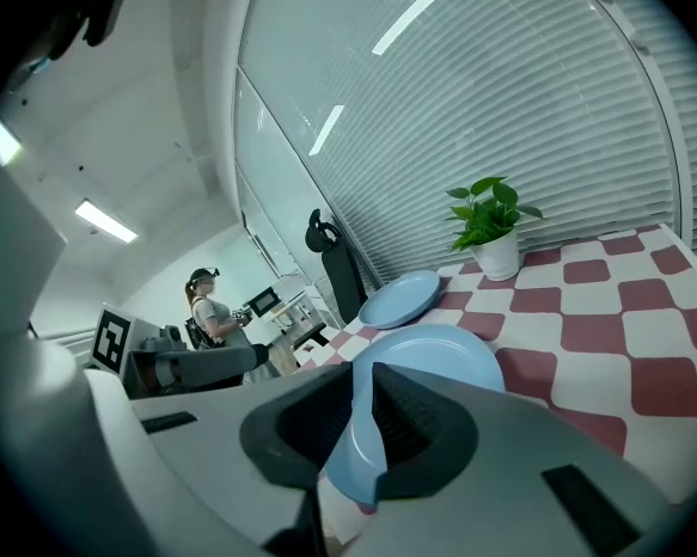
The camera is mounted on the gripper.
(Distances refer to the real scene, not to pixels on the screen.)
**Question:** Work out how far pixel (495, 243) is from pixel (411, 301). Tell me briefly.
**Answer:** Around 26.0cm.

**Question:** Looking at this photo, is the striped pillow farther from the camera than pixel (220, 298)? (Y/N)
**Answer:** No striped pillow in view, so I can't say.

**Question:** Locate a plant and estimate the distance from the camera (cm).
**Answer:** (491, 225), 27.5cm

